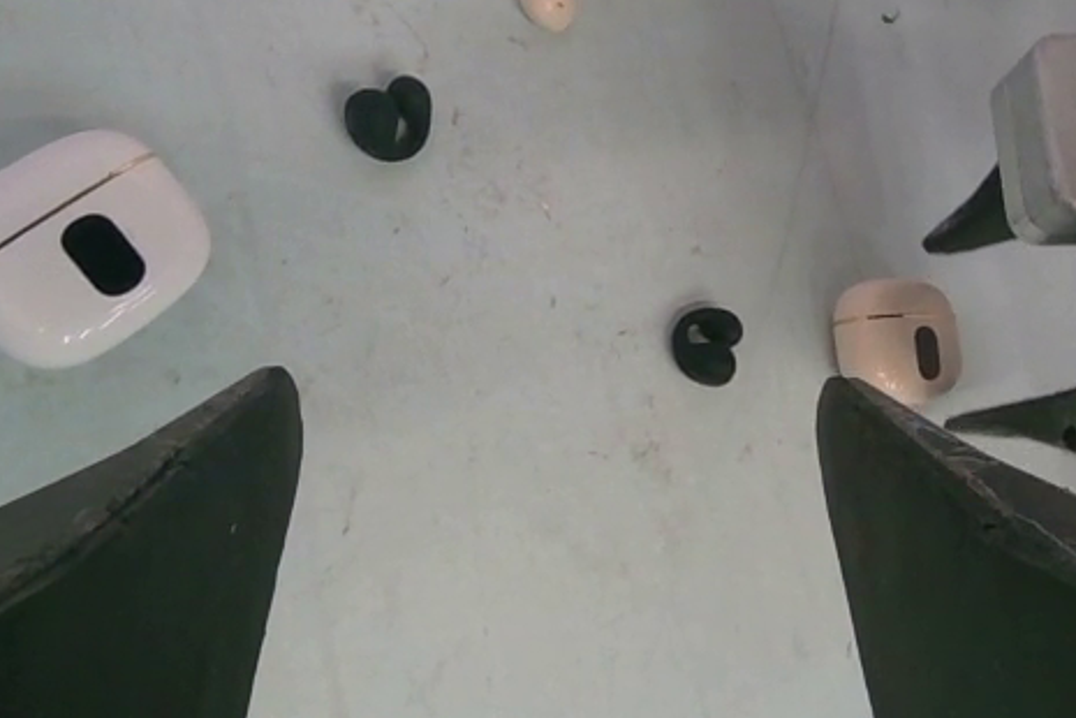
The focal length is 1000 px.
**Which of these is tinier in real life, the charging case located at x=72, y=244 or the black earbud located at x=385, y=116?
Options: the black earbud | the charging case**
the black earbud

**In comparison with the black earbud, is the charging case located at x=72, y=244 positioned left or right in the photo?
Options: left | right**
left

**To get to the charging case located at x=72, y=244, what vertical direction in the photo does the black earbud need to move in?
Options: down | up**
down

